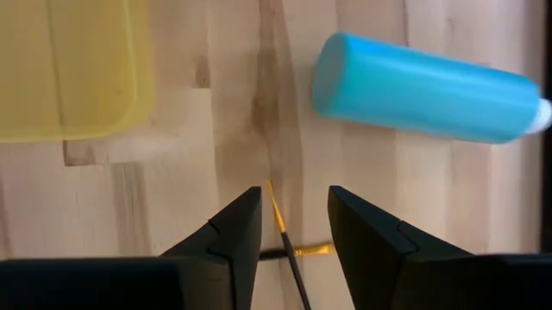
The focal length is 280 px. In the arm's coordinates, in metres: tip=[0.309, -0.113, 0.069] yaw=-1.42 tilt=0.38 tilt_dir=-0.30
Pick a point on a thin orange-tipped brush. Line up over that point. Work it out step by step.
Thin orange-tipped brush: at (276, 214)
Going straight down, the gripper lands at: (269, 177)
Gap right in the image ≈ 0.005 m
Gap up in the image ≈ -0.026 m
Image right, in the arm's axes = (cos(yaw), sin(yaw)) = (cos(-1.42), sin(-1.42)) = (0.150, -0.989)
Image up, in the arm's axes = (-sin(yaw), cos(yaw)) = (0.989, 0.150)
Move = gap right × image right + gap up × image up = 0.005 × (0.150, -0.989) + (-0.026) × (0.989, 0.150) = (-0.025, -0.009) m
Goal = tip + move = (0.309, -0.113) + (-0.025, -0.009) = (0.284, -0.122) m
Length of the move = √((-0.025)² + (-0.009)²) = 0.027 m
Lined up already (within 0.02 m)? 0.027 ≥ 0.02, so no
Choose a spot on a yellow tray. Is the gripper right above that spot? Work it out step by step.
Yellow tray: at (70, 70)
Going straight down, the gripper lands at: (269, 177)
Gap right in the image ≈ -0.118 m
Gap up in the image ≈ 0.064 m
Image right, in the arm's axes = (cos(yaw), sin(yaw)) = (cos(-1.42), sin(-1.42)) = (0.150, -0.989)
Image up, in the arm's axes = (-sin(yaw), cos(yaw)) = (0.989, 0.150)
Move = gap right × image right + gap up × image up = -0.118 × (0.150, -0.989) + 0.064 × (0.989, 0.150) = (0.046, 0.126) m
Goal = tip + move = (0.309, -0.113) + (0.046, 0.126) = (0.355, 0.013) m
Length of the move = √(0.046² + 0.126²) = 0.134 m
Lined up (within 0.02 m)? 0.134 ≥ 0.02, so no
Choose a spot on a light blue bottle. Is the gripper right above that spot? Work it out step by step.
Light blue bottle: at (422, 86)
Going straight down, the gripper lands at: (269, 177)
Gap right in the image ≈ 0.071 m
Gap up in the image ≈ 0.052 m
Image right, in the arm's axes = (cos(yaw), sin(yaw)) = (cos(-1.42), sin(-1.42)) = (0.150, -0.989)
Image up, in the arm's axes = (-sin(yaw), cos(yaw)) = (0.989, 0.150)
Move = gap right × image right + gap up × image up = 0.071 × (0.150, -0.989) + 0.052 × (0.989, 0.150) = (0.062, -0.062) m
Goal = tip + move = (0.309, -0.113) + (0.062, -0.062) = (0.371, -0.175) m
Length of the move = √(0.062² + (-0.062)²) = 0.088 m
Lined up (within 0.02 m)? 0.088 ≥ 0.02, so no
